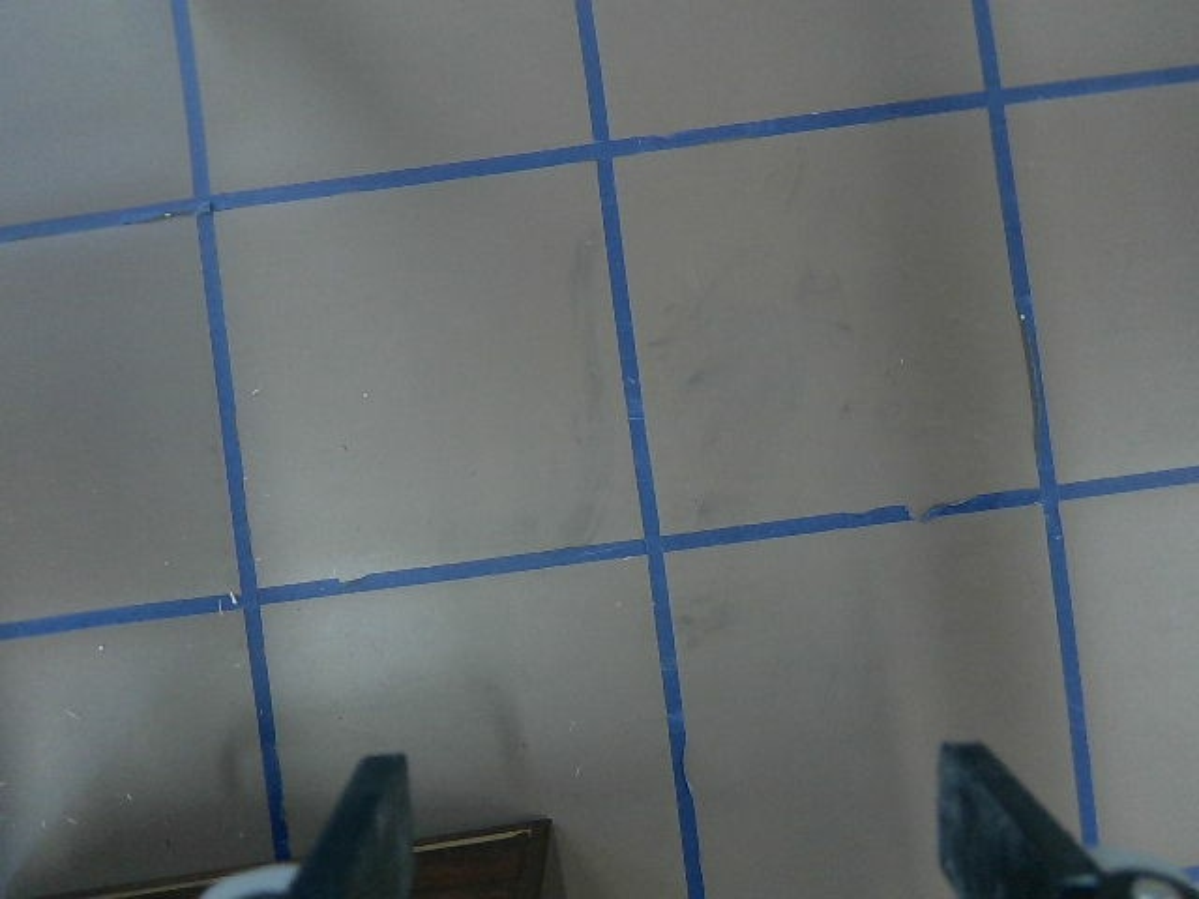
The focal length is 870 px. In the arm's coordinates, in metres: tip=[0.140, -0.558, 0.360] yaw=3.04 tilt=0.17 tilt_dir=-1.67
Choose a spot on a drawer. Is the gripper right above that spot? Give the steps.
Drawer: pixel (471, 853)
Going straight down, the gripper lands at: (631, 586)
Offset right in the image ≈ -0.095 m
Offset up in the image ≈ -0.148 m
Image right, in the arm's axes = (cos(yaw), sin(yaw)) = (cos(3.04), sin(3.04)) = (-0.995, 0.101)
Image up, in the arm's axes = (-sin(yaw), cos(yaw)) = (-0.101, -0.995)
Move = offset right * image right + offset up * image up = -0.095 * (-0.995, 0.101) + (-0.148) * (-0.101, -0.995) = (0.109, 0.138) m
Goal = tip + move = (0.140, -0.558) + (0.109, 0.138) = (0.249, -0.420) m
Distance to move = sqrt(0.109^2 + 0.138^2) = 0.176 m
Lined up (within 0.02 m)? 0.176 >= 0.02, so no
